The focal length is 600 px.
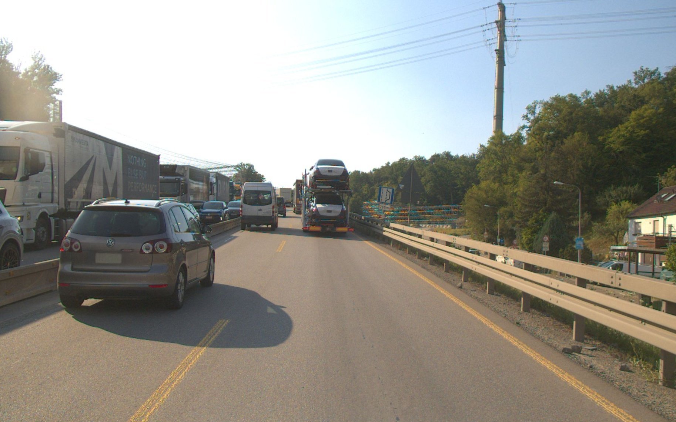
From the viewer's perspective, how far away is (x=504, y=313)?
9.06 m

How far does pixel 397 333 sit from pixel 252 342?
182 centimetres

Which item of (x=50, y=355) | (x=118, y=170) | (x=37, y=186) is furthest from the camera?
(x=118, y=170)

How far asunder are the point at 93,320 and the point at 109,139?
1872 centimetres

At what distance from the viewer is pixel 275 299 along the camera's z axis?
32.5 ft

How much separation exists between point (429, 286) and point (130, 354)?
7.09 meters

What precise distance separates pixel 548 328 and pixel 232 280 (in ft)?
21.4

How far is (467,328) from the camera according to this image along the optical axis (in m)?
7.91

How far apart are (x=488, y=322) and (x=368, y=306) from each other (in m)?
1.99

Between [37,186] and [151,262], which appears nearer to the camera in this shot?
[151,262]

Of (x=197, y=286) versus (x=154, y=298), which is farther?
(x=197, y=286)

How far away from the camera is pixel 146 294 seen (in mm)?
7648

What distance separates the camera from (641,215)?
57.7 m

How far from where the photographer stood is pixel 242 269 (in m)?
14.6

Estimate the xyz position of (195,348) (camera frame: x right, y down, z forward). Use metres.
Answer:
(-1.54, 1.42, 6.46)

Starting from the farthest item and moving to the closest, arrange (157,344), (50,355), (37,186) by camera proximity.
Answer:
(37,186) → (157,344) → (50,355)

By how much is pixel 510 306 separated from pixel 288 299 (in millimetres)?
3682

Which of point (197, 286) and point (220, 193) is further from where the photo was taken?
point (220, 193)

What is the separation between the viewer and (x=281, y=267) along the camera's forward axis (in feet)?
49.8

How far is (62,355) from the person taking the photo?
6124 millimetres

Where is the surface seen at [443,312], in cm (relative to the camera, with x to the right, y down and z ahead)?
(159, 146, 903)

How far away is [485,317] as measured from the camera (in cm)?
869

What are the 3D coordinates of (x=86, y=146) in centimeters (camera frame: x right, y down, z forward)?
(-942, -231, 2237)
